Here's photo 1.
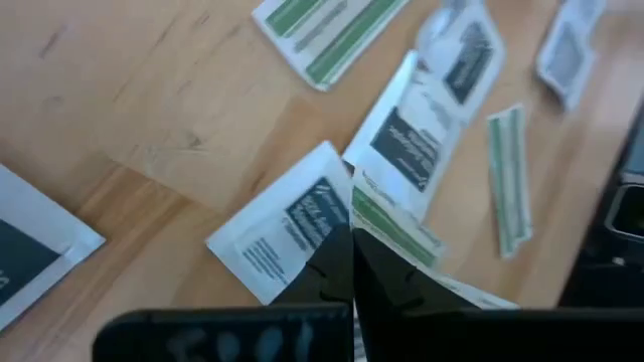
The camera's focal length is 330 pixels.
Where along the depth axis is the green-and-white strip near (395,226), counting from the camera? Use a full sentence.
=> The estimated depth of the green-and-white strip near (395,226) from the camera is 14.7 cm.
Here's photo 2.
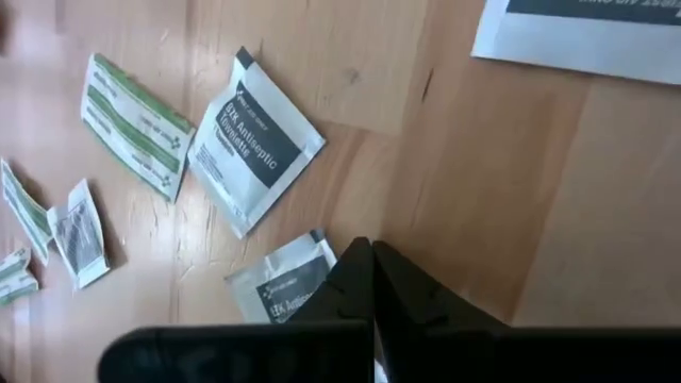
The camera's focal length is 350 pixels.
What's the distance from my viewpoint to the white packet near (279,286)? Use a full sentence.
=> In camera coordinates, the white packet near (279,286) has a depth of 13.3 cm.
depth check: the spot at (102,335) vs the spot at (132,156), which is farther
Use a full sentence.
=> Of the spot at (102,335) and the spot at (132,156), the more remote from the camera is the spot at (102,335).
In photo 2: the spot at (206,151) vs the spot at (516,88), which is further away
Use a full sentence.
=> Given the spot at (206,151) and the spot at (516,88), the farther one from the lens is the spot at (206,151).
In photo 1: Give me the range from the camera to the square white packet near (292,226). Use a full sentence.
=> From where the picture was taken, the square white packet near (292,226) is about 11.9 cm away.
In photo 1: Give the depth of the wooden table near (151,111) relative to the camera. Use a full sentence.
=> The estimated depth of the wooden table near (151,111) from the camera is 9.1 cm.
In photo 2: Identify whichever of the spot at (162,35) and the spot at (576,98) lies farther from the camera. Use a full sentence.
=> Comparing how far the spot at (162,35) and the spot at (576,98) are from the camera, the farther is the spot at (162,35).
